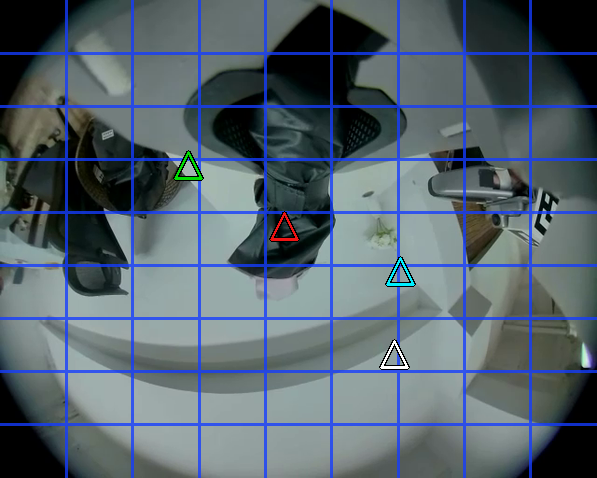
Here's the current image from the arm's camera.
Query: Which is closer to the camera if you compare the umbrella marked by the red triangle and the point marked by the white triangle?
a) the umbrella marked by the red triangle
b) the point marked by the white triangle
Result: a)
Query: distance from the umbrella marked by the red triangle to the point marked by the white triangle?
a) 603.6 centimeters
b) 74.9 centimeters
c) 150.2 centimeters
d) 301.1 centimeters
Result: b)
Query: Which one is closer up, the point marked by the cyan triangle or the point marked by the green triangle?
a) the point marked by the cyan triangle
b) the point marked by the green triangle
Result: b)
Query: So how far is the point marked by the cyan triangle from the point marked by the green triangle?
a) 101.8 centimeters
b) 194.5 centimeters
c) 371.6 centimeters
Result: a)
